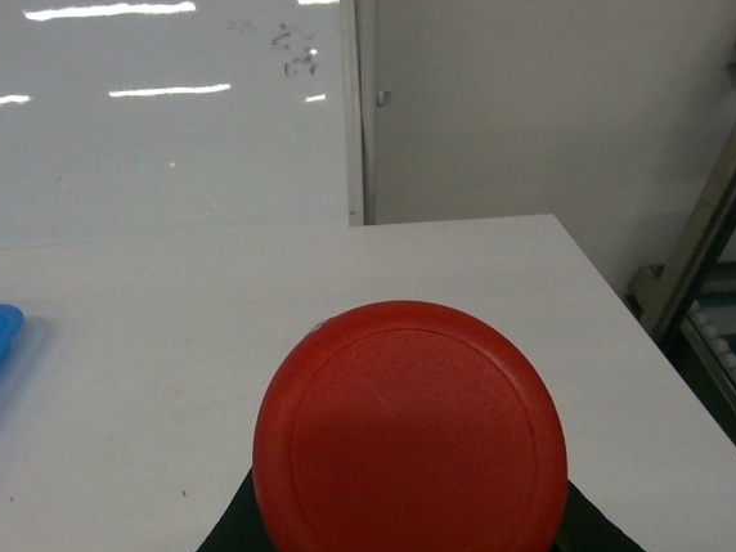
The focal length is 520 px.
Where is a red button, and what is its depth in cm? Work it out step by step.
Pixel: (409, 448)
Edge pixels: (254, 443), (565, 443)
Apparent span = 565 - 254 = 311 px
True span ≈ 3.9 cm
Depth = focal length * true span / apparent span = 520 * 3.9 / 311 = 6.5 cm
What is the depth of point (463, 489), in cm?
6.2
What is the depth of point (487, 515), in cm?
6.1
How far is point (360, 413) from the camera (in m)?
0.06
